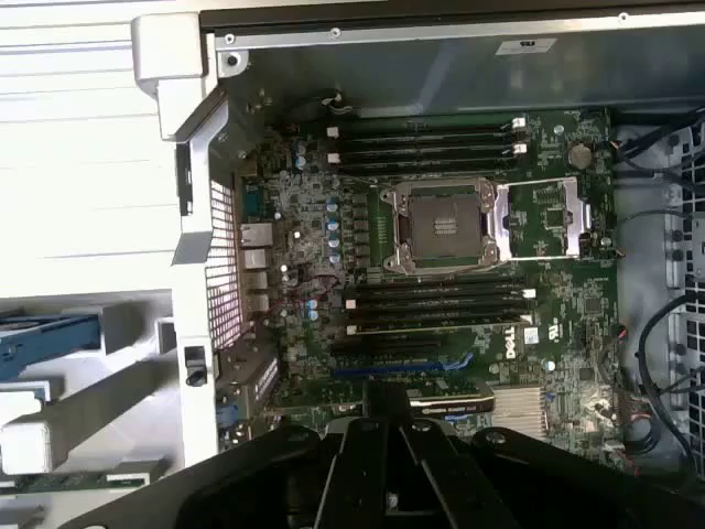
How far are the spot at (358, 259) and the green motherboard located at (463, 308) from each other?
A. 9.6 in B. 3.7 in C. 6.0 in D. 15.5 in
B
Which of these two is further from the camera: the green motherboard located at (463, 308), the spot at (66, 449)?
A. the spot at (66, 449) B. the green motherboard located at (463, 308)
B
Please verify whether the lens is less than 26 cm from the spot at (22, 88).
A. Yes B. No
B
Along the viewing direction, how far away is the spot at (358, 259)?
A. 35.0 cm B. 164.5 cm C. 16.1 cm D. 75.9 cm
A
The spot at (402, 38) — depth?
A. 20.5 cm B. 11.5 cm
A
